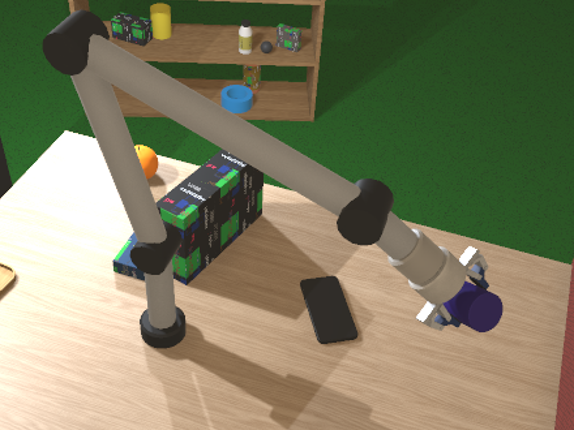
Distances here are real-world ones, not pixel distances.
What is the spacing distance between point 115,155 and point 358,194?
326 mm

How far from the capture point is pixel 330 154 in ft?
9.16

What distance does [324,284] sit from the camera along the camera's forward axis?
4.438ft

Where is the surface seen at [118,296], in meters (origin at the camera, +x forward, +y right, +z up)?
(1.319, -0.283, -0.137)

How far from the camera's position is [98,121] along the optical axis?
98.8cm

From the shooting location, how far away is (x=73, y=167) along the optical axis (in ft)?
5.12

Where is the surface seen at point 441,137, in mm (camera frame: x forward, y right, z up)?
(2907, 572, 287)

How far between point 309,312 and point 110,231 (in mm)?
403

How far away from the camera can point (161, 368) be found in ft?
3.98

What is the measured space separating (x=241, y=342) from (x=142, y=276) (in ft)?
0.70

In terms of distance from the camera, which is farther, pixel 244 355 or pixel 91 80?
pixel 244 355

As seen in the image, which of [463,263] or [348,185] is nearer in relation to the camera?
[348,185]

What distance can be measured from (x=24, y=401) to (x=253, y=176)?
20.89 inches

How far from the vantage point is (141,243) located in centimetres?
110.8

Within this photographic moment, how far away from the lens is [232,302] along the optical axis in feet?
4.33

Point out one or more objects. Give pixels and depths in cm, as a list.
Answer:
- box [211,211]: 131.3 cm
- cylinder [475,308]: 96.7 cm
- phone [328,310]: 130.9 cm

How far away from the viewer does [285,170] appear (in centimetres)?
90.9
